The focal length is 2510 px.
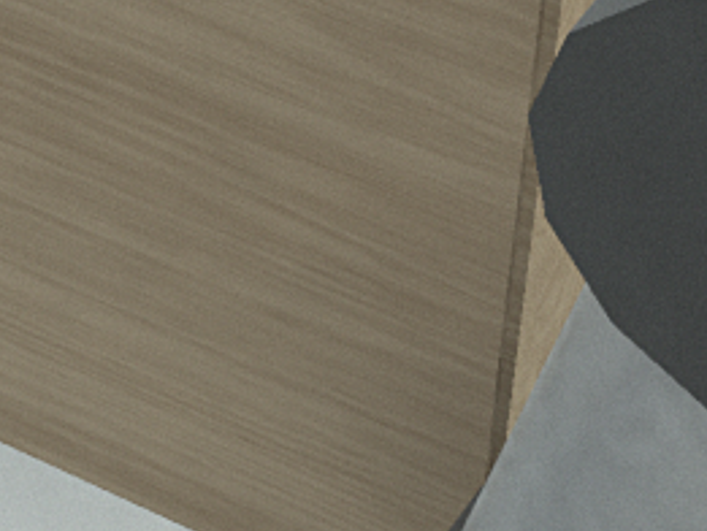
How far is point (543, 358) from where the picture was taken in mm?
761

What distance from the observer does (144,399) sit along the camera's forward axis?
2.760ft

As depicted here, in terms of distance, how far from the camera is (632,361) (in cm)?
46.5

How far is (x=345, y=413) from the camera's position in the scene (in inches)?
30.87

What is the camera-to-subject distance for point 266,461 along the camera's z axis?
83.4cm

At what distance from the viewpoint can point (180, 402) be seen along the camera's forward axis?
83.1 centimetres

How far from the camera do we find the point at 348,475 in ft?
2.671

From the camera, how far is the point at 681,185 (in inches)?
14.97

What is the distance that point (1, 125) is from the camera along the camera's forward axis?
75.3 cm
